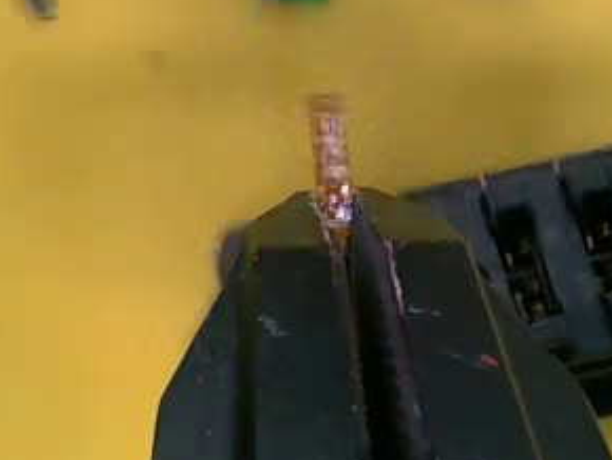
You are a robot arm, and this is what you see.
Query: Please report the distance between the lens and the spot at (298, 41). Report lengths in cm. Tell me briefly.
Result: The depth of the spot at (298, 41) is 19.6 centimeters.
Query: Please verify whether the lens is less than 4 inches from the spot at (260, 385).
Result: yes
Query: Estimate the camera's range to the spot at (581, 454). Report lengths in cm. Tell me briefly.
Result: The camera sees the spot at (581, 454) at a depth of 6.6 centimeters.
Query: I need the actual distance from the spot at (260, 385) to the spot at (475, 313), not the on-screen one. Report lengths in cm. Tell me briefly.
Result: As the crow flies, the spot at (260, 385) to the spot at (475, 313) is 2.0 centimeters.
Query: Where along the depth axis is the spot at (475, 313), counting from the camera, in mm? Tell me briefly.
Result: In this image, the depth of the spot at (475, 313) is roughly 73 millimeters.
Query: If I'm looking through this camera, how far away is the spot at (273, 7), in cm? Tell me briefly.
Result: From the lens, the spot at (273, 7) is about 19.9 centimeters away.
